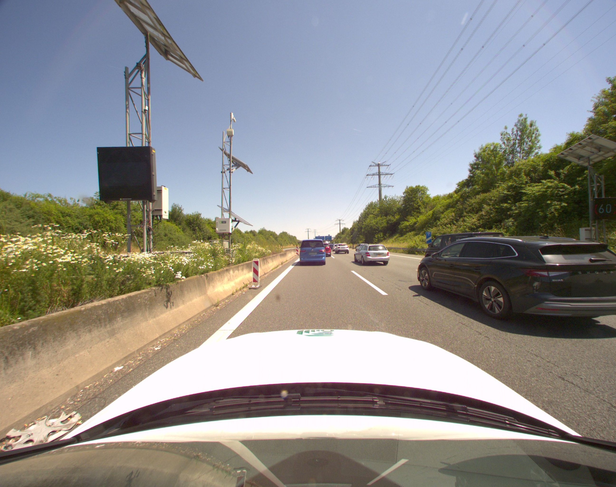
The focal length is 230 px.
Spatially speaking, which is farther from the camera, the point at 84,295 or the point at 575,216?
the point at 575,216

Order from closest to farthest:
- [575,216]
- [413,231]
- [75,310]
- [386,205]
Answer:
[75,310], [575,216], [413,231], [386,205]

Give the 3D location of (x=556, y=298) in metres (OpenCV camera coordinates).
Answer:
(3.81, 0.87, 3.60)

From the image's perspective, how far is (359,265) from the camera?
1590 centimetres

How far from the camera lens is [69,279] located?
3256 mm

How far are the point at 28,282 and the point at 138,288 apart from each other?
1199mm

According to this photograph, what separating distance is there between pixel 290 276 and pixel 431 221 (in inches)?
1249

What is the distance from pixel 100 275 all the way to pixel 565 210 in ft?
81.6

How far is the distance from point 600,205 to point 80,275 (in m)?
19.5

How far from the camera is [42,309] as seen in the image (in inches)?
108

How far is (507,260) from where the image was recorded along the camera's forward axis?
13.9 ft

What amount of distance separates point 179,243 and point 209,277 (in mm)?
41899

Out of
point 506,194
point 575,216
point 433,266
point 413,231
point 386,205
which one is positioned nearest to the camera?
point 433,266

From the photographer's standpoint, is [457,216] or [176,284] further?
[457,216]

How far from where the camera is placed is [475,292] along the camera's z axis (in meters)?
5.01

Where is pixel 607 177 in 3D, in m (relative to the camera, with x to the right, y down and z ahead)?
(18.47, -3.96, 14.42)

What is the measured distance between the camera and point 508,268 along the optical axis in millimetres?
4211

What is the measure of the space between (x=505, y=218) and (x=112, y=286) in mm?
26940

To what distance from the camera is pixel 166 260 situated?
4.81 metres

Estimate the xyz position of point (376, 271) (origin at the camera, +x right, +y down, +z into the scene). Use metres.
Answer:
(3.44, 1.53, 12.34)

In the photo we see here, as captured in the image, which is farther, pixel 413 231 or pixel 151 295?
pixel 413 231

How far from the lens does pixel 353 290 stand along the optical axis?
7330 millimetres

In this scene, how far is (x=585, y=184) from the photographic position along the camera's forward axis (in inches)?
603
